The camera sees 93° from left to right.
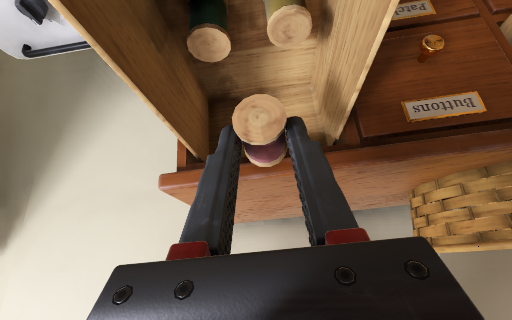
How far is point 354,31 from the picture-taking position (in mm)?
155

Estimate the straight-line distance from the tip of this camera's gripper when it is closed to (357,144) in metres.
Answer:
0.098

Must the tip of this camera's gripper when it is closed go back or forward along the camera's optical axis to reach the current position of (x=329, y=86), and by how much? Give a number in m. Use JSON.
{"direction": "forward", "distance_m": 0.066}

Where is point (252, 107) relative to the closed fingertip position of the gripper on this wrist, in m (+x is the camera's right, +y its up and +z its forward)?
(-0.007, 0.012, -0.023)

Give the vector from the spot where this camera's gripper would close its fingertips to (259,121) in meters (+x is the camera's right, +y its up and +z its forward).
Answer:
(-0.003, 0.003, -0.027)

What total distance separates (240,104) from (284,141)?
0.130 ft

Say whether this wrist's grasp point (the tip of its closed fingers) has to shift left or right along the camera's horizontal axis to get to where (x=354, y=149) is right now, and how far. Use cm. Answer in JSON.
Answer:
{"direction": "right", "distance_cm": 7.7}

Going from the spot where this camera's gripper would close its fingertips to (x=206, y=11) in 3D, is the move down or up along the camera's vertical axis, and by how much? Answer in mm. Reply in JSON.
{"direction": "up", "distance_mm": 86}

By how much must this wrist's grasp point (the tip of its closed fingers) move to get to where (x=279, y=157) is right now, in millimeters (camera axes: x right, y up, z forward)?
(12, -17, 6)

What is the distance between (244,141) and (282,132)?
0.074 feet

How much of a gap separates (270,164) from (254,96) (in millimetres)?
50

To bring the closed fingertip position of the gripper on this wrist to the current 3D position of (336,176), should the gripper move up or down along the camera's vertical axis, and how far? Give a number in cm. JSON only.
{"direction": "down", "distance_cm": 3.4}

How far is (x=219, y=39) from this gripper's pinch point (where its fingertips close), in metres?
0.075

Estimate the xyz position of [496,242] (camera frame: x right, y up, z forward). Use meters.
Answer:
(0.204, -0.070, 0.207)

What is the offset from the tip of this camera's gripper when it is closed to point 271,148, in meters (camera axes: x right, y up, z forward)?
(0.005, -0.012, -0.017)

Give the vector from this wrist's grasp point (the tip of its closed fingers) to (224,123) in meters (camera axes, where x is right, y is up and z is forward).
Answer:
(-0.044, 0.026, 0.136)

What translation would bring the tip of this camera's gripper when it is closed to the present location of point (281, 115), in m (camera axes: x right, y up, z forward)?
(0.010, 0.006, -0.028)

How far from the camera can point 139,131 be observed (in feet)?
1.868

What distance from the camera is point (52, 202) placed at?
530 mm

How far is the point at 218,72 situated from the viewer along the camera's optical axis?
26.8 cm
